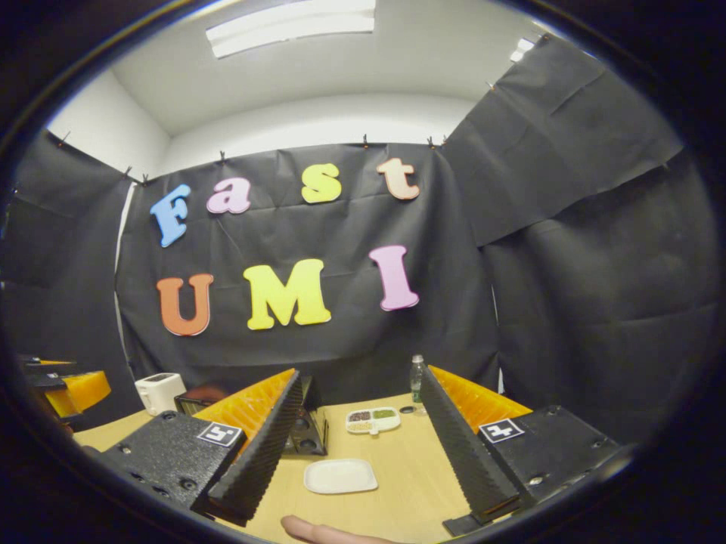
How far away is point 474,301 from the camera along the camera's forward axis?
1033mm

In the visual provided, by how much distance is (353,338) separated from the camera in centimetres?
94.9

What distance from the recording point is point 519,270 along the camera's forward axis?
0.83m

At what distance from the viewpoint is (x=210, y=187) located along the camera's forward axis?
102.0cm

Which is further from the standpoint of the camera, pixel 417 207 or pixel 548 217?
pixel 417 207

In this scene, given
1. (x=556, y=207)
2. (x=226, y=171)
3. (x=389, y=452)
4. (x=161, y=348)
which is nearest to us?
(x=389, y=452)

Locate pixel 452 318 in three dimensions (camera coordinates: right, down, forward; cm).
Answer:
(40.4, 23.5, 101.6)

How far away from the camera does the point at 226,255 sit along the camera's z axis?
0.98 meters

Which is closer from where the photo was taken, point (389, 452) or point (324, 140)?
point (389, 452)

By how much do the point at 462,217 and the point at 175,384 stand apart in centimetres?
158.6

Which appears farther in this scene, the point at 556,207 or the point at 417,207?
the point at 417,207

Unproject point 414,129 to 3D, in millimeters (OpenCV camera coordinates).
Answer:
(356, -1097, 1343)

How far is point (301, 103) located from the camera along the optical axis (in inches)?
53.18

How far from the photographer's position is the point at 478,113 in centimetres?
84.1

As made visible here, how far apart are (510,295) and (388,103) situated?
1.72m

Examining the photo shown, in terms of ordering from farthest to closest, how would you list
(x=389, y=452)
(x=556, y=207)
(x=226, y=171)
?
(x=226, y=171), (x=556, y=207), (x=389, y=452)

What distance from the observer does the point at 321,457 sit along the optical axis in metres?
0.42

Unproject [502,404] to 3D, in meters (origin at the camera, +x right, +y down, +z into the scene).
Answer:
(0.067, 0.071, 0.084)

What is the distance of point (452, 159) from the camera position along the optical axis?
1.19 m

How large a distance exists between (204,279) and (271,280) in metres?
0.32

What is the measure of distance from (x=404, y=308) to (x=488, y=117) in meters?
1.10

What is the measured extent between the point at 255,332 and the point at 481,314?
101.2cm

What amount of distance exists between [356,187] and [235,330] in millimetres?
959
